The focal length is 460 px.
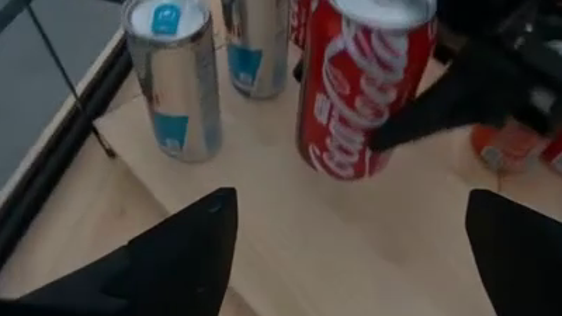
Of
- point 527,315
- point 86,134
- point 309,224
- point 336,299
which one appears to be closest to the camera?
point 527,315

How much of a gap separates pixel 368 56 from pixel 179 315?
0.16 meters

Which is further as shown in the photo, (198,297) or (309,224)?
(309,224)

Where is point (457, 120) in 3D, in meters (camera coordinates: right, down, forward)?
(0.099, -0.021, 0.249)

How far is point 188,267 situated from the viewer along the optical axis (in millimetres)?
77

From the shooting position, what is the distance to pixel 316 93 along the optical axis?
9.66 inches

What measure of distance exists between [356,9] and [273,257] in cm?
20.0

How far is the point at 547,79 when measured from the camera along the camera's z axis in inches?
8.72

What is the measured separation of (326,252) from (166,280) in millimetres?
285

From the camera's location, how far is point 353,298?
0.33 meters

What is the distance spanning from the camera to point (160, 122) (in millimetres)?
328

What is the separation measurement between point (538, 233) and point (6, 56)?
1823 millimetres

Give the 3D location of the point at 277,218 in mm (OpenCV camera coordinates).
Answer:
(-2, 46, 357)

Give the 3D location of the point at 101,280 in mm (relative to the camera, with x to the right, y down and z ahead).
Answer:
(-24, 17, 65)

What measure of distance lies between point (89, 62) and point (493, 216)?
1.65 m

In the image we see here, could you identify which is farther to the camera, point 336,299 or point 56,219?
point 56,219

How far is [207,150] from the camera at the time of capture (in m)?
0.37

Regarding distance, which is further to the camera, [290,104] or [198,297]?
[290,104]

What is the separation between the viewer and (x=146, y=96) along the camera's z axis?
312 mm

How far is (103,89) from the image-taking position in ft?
1.47

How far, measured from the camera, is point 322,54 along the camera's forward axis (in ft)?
0.73

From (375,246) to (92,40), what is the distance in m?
1.53

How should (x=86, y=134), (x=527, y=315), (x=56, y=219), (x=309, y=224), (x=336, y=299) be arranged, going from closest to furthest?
(x=527, y=315) → (x=336, y=299) → (x=309, y=224) → (x=56, y=219) → (x=86, y=134)
